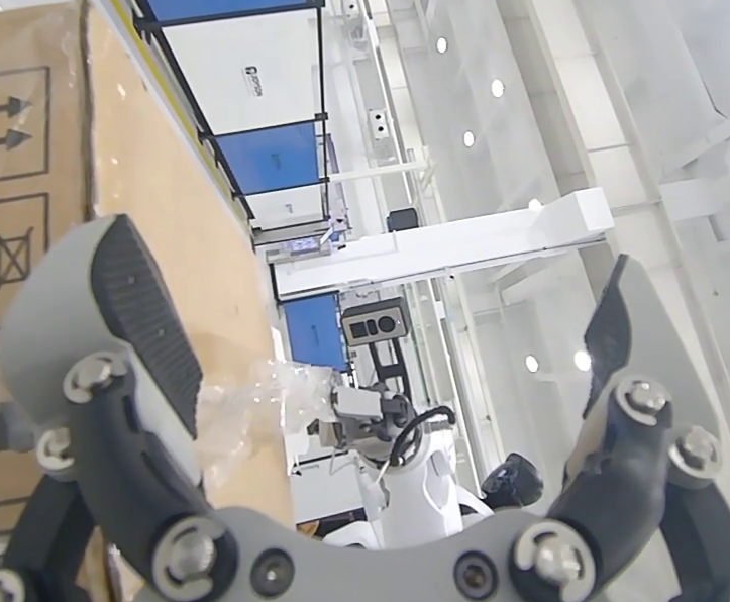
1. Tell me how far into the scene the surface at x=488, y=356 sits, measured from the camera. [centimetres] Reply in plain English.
The surface at x=488, y=356 has a depth from the camera of 742 centimetres.
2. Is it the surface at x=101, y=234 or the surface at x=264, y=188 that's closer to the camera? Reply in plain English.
Between the surface at x=101, y=234 and the surface at x=264, y=188, the one more in the foreground is the surface at x=101, y=234.
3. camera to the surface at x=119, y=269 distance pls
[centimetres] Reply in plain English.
The camera is separated from the surface at x=119, y=269 by 10 centimetres.
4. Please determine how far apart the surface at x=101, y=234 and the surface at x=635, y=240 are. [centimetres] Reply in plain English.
Measured point to point, the surface at x=101, y=234 and the surface at x=635, y=240 are 567 centimetres apart.
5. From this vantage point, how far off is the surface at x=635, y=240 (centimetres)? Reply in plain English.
Along the camera's viewing axis, the surface at x=635, y=240 is 494 centimetres out.
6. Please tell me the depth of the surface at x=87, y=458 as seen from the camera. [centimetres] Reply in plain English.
The image puts the surface at x=87, y=458 at a depth of 8 centimetres.
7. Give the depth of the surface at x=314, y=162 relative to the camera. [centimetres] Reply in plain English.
In camera coordinates, the surface at x=314, y=162 has a depth of 444 centimetres.
